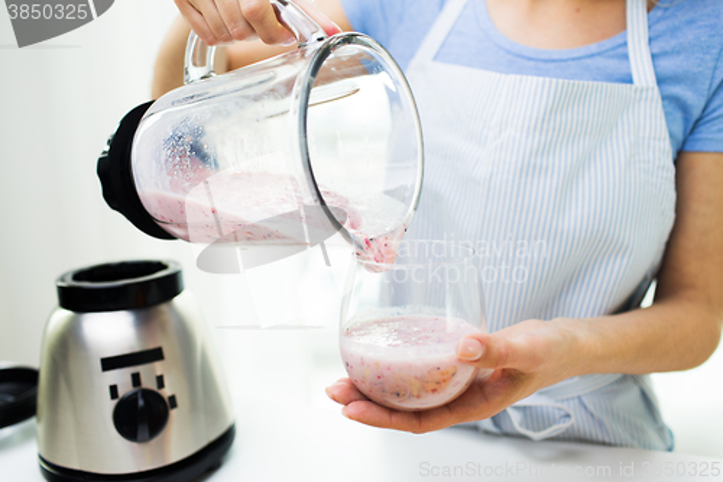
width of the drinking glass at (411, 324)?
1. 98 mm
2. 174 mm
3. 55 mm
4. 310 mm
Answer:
1
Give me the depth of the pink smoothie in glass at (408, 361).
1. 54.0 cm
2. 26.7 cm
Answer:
1
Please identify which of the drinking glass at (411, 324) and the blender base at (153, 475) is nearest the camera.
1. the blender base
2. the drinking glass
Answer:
2
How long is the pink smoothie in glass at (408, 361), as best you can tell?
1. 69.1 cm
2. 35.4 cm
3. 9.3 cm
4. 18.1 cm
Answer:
3
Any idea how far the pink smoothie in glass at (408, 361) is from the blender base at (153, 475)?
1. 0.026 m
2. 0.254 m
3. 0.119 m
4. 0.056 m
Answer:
2
